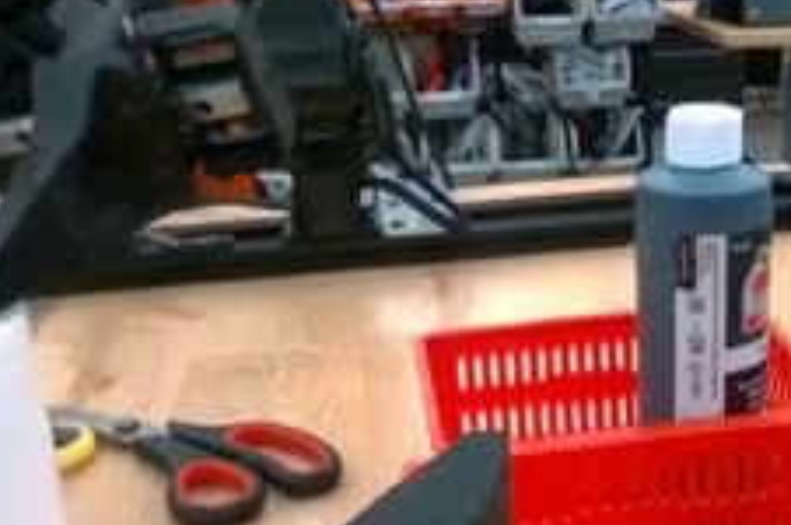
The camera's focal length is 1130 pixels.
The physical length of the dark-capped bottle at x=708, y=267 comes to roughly 4.5 in.
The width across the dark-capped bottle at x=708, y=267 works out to 1.8 in.
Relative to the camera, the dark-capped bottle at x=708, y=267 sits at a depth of 15.0 in.
